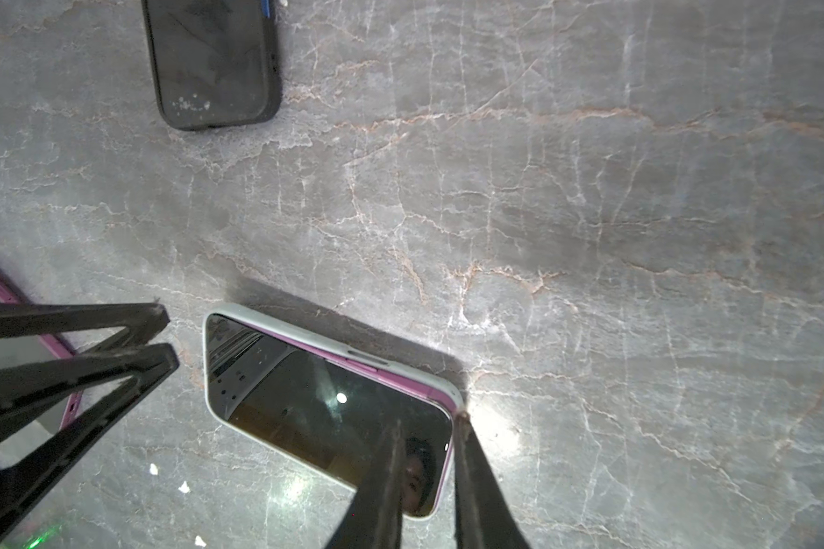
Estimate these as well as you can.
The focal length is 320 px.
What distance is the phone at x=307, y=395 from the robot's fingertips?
0.106 metres.

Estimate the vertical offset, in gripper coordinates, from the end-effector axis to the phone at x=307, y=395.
Down by 0.055 metres.

